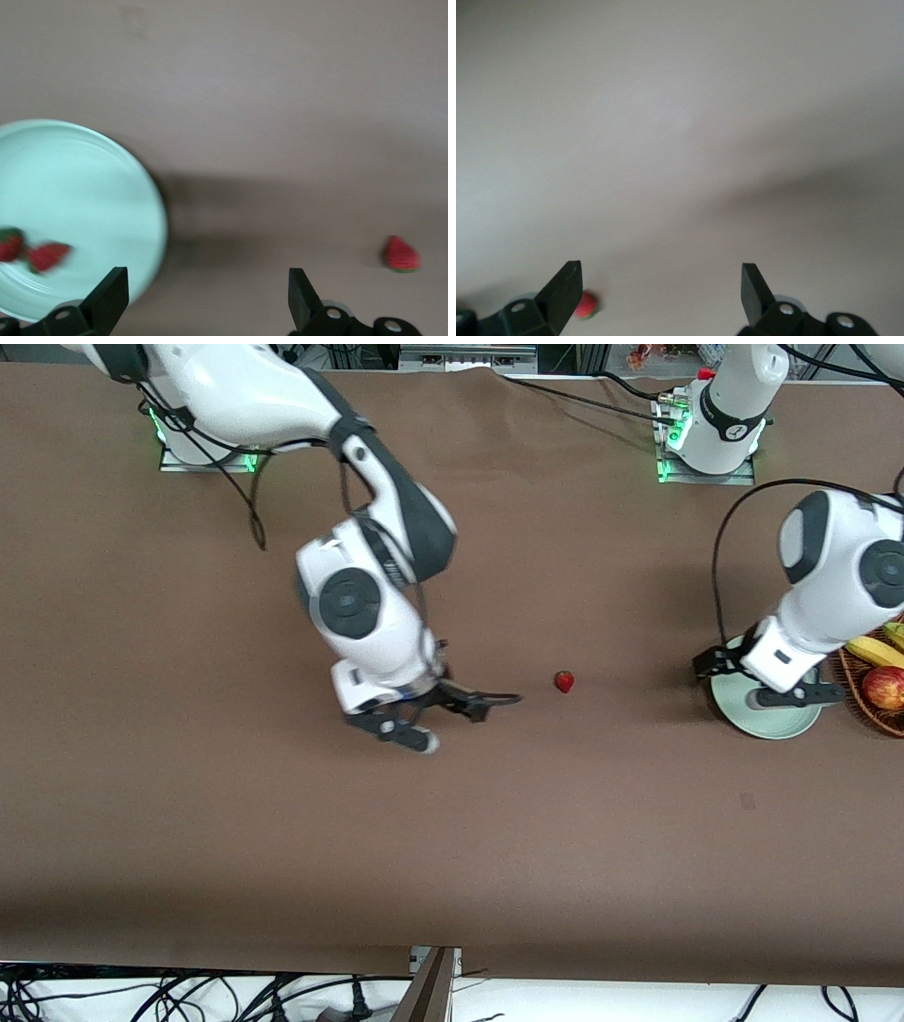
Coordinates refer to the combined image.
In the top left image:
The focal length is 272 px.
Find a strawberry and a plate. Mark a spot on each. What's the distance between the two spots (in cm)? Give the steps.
Strawberry: at (401, 253), depth: about 29.0 cm
Plate: at (76, 196), depth: about 27.2 cm
Offset in the image plane: about 34.6 cm
Depth offset = 29.0 - 27.2 = 1.8 cm
Straight-line distance = sqrt(offset in the image plane^2 + depth offset^2) = sqrt(34.6^2 + 1.8^2) = 34.6 cm
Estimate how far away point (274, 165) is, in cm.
28.4
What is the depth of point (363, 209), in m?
0.297
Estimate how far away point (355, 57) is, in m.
0.274
